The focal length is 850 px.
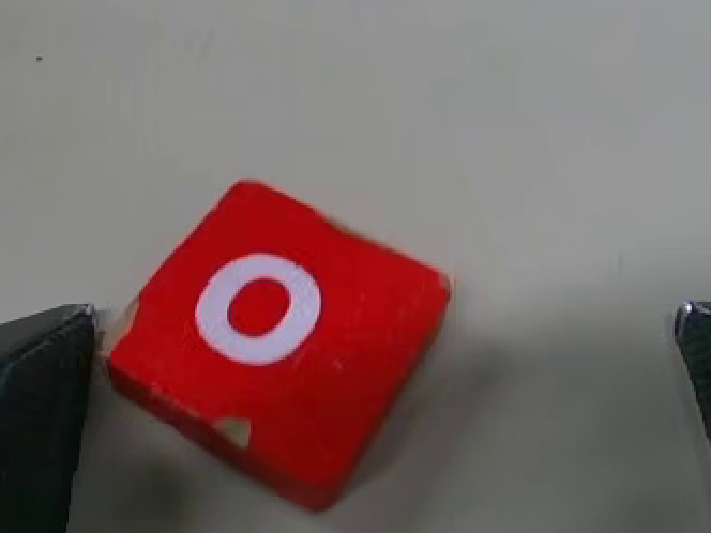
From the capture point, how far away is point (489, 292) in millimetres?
111

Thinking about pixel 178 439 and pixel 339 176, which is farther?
pixel 339 176

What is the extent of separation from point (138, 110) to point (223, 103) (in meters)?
0.013

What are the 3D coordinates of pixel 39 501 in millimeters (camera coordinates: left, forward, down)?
(30, 78, 22)

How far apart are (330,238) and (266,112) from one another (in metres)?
0.031

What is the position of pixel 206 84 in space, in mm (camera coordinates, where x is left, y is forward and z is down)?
(23, 128, -28)

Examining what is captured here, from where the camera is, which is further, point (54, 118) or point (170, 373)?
point (54, 118)

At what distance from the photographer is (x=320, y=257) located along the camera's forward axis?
0.102 meters

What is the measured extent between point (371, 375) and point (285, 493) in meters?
0.016

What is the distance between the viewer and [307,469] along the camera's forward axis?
88 mm

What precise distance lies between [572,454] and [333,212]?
0.044 m

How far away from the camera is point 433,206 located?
118mm

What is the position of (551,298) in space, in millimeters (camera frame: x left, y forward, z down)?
(-25, 111, 4)

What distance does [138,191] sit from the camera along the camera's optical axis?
0.382 feet

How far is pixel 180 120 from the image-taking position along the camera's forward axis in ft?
0.405

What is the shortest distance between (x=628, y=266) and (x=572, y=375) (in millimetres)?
19

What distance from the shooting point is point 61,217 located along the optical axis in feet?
0.371

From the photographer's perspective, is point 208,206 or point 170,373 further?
point 208,206

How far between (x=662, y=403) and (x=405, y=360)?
0.107 ft

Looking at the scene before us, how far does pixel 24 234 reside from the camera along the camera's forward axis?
111 mm

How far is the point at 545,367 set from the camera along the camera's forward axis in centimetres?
10.5
